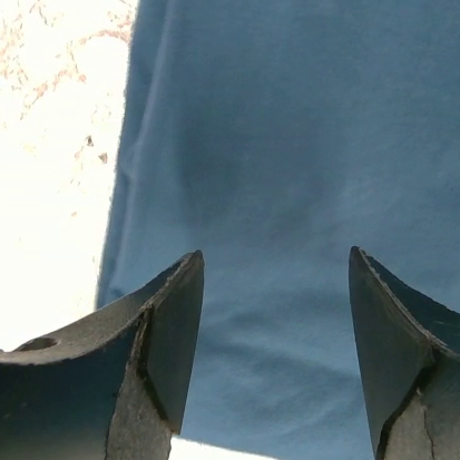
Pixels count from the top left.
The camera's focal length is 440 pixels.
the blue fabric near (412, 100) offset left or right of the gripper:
Right: 57 millimetres.
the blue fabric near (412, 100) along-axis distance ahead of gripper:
68 millimetres.
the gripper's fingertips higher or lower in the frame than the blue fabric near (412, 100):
Lower.
